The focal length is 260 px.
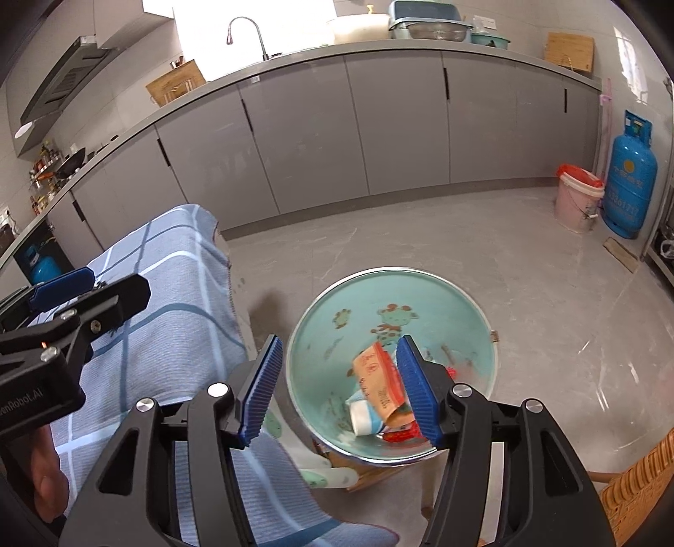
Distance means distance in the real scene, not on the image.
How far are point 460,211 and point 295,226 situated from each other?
789 millimetres

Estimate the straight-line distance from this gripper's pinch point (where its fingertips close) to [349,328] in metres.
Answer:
0.238

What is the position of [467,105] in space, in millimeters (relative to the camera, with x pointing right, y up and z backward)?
(569, 751, -849)

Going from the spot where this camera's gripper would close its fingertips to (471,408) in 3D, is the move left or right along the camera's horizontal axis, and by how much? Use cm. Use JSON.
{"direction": "right", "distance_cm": 3.9}

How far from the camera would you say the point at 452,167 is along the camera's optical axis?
3.486 ft

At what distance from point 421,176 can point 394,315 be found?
947 mm

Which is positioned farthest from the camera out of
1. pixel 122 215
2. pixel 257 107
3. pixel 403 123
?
pixel 122 215

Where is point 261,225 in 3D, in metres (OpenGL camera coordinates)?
(-0.374, 0.252, -1.228)

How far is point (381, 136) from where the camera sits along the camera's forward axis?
961mm

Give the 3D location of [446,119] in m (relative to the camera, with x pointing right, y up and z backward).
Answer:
(0.472, 0.681, -0.905)

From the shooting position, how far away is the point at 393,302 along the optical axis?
0.345 meters

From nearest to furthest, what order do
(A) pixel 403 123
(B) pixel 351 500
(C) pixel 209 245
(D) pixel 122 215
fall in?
(C) pixel 209 245
(B) pixel 351 500
(A) pixel 403 123
(D) pixel 122 215

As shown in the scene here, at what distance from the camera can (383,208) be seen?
3.908ft

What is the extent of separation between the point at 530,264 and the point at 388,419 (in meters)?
0.858

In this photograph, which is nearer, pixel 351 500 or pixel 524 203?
pixel 351 500

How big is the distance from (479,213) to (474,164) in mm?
252

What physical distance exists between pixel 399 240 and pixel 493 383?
863mm

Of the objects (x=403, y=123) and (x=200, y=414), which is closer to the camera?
(x=200, y=414)

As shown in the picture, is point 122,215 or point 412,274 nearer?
point 412,274

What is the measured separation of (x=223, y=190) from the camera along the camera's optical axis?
106.7 centimetres

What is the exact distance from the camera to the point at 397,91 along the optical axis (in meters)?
0.826

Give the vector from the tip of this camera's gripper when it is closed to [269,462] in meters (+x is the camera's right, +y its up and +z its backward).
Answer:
(-0.050, -0.097, -0.018)

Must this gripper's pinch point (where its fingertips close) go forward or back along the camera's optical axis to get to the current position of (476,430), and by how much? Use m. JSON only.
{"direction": "back", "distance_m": 0.075}

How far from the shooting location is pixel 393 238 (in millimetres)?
1024

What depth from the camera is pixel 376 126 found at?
93.1cm

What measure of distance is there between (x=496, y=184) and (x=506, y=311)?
0.811 m

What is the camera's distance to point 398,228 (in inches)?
41.80
